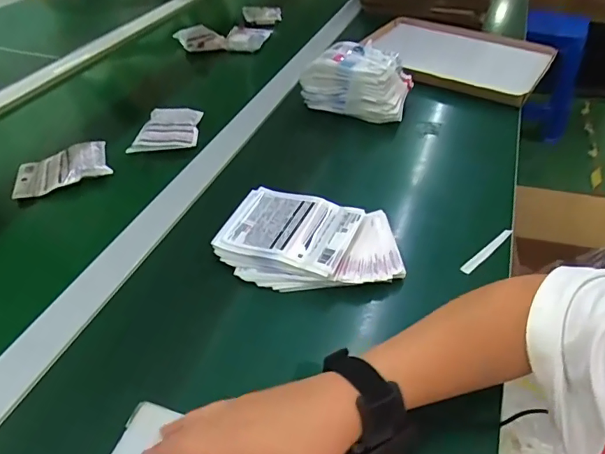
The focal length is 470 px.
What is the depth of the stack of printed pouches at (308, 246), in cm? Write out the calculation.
Edge pixels: (214, 238), (406, 273)
Physical size ≈ 22.6 cm
Size in pixels = √((406 - 214)² + (273 - 238)²) = 195 px
Distance from the camera = focal length · physical size / size in pixels = 470 · 22.6 / 195 = 54.5 cm
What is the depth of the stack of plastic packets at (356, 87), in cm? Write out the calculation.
Edge pixels: (303, 69), (408, 93)
Physical size ≈ 18.6 cm
Size in pixels = √((408 - 303)² + (93 - 69)²) = 108 px
Distance from the camera = focal length · physical size / size in pixels = 470 · 18.6 / 108 = 80.9 cm
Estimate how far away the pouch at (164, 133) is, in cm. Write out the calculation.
Edge pixels: (125, 150), (197, 143)
Physical size ≈ 11.3 cm
Size in pixels = √((197 - 125)² + (150 - 143)²) = 72 px
Distance from the camera = focal length · physical size / size in pixels = 470 · 11.3 / 72 = 73.8 cm
